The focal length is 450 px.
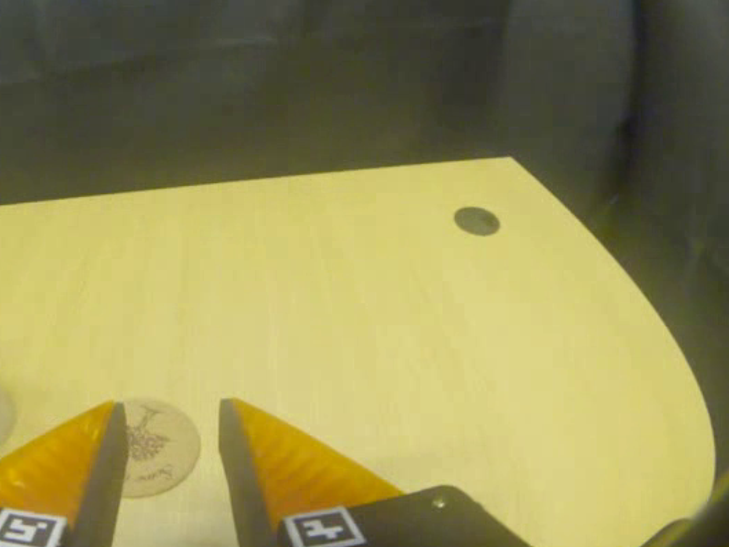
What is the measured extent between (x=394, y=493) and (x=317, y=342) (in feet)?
0.84

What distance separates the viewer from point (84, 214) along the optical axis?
1.537ft

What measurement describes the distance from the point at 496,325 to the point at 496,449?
12.8 centimetres

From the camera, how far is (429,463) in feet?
0.90

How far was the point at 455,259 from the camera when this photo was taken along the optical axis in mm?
447

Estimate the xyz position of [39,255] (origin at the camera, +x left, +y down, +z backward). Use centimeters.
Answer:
(35.7, -1.4, -39.6)

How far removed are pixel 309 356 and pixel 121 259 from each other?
237 millimetres

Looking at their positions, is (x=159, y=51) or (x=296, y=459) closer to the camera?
(x=296, y=459)

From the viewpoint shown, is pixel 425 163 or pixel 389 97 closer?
pixel 389 97

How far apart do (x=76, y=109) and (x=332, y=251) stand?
0.41 meters

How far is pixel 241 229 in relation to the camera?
466 mm

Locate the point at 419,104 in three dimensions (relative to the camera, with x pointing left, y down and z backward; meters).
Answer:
(-0.088, -0.244, -0.552)

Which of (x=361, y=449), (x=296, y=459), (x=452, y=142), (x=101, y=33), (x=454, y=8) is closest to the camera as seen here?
(x=296, y=459)

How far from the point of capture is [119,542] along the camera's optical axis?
0.624 feet

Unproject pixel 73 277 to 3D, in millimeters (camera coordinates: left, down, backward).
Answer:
(289, 12, -377)

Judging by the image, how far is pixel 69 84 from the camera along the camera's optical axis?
0.43 meters

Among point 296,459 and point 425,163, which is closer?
point 296,459

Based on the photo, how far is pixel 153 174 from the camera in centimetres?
54.4

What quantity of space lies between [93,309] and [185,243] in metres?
0.13

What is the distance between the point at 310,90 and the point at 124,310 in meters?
0.37

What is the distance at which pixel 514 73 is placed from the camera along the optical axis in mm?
549

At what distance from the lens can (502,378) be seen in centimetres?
33.6

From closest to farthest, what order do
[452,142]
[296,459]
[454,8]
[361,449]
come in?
[296,459] < [361,449] < [454,8] < [452,142]
